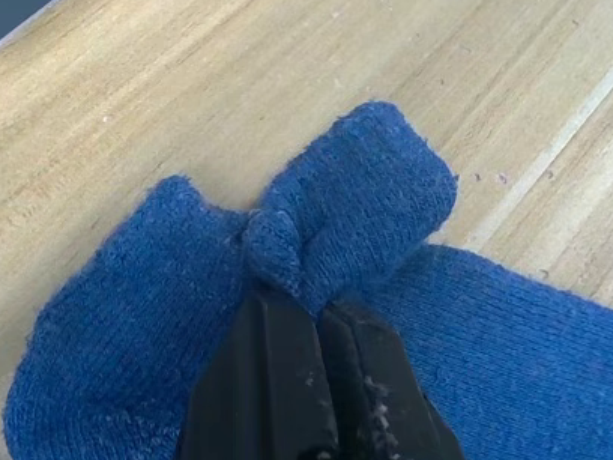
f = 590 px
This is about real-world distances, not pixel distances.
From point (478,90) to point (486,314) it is 6.9cm.
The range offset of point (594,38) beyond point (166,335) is 7.4cm.
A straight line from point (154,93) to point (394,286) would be 7.3cm long.
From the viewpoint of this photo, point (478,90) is 15.7cm away.
